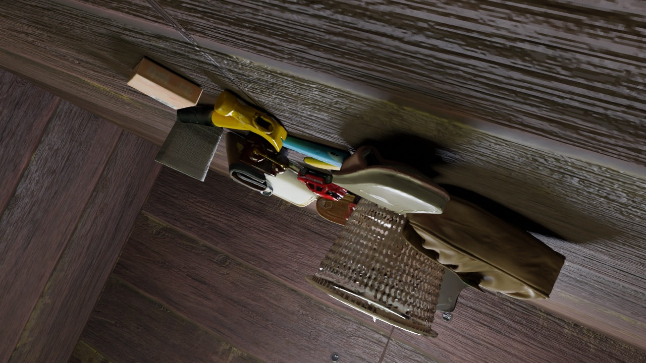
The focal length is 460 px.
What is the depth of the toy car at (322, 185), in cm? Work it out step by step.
Edge pixels: (300, 169), (343, 197)
Actual size ≈ 10.6 cm
Size in pixels = √((343 − 300)² + (197 − 169)²) = 51 px
Distance = focal length × actual size ÷ size in pixels = 460 × 10.6 ÷ 51 = 95.6 cm
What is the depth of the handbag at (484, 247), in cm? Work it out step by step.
Edge pixels: (407, 215), (552, 290)
Actual size ≈ 21.6 cm
Size in pixels = √((552 − 407)² + (290 − 215)²) = 163 px
Distance = focal length × actual size ÷ size in pixels = 460 × 21.6 ÷ 163 = 61.0 cm
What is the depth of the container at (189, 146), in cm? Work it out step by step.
Edge pixels: (212, 126), (192, 177)
Actual size ≈ 10.8 cm
Size in pixels = √((212 − 192)² + (177 − 126)²) = 55 px
Distance = focal length × actual size ÷ size in pixels = 460 × 10.8 ÷ 55 = 90.3 cm
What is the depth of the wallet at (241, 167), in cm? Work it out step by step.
Edge pixels: (227, 132), (261, 192)
Actual size ≈ 13.6 cm
Size in pixels = √((261 − 227)² + (192 − 132)²) = 69 px
Distance = focal length × actual size ÷ size in pixels = 460 × 13.6 ÷ 69 = 90.7 cm
